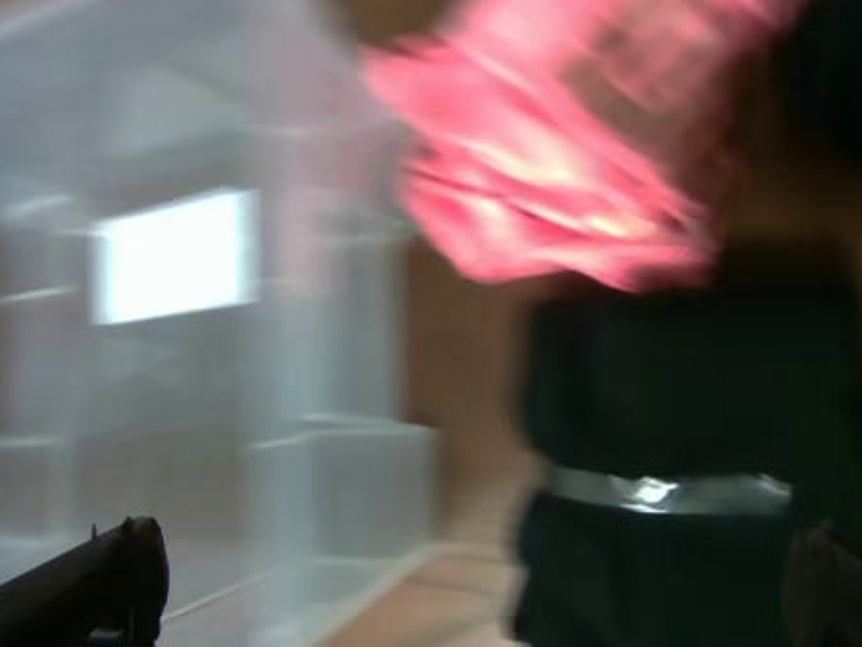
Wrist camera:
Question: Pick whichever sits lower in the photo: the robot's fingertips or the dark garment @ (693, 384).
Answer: In the photo, the robot's fingertips appear lower than the dark garment @ (693, 384).

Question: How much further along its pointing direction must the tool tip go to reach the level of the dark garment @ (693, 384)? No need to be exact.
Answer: 5 inches from the fingertips.

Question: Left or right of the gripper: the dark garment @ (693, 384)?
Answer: Hmm, right.

